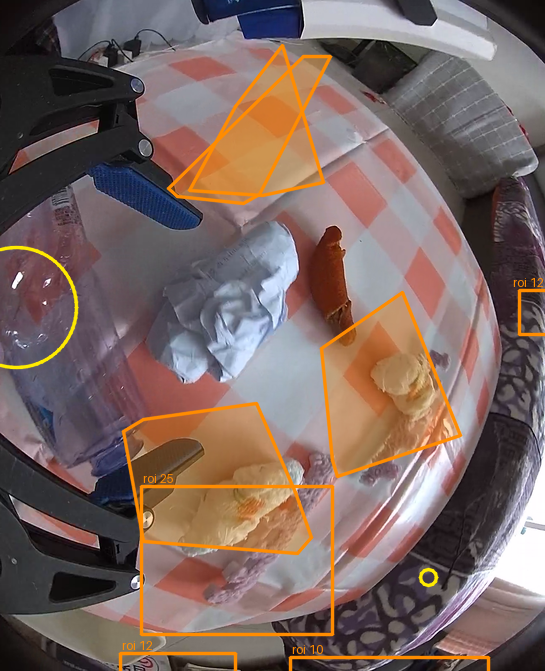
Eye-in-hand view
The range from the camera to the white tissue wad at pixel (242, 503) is 11.9 cm.
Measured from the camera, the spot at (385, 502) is 18.0 cm away.
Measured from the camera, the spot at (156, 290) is 13.5 cm away.
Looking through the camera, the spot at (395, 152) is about 23.4 cm away.
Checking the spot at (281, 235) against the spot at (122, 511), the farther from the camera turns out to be the spot at (281, 235).
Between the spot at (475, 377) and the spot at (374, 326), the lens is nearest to the spot at (374, 326).
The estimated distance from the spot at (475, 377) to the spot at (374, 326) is 20.0 cm.
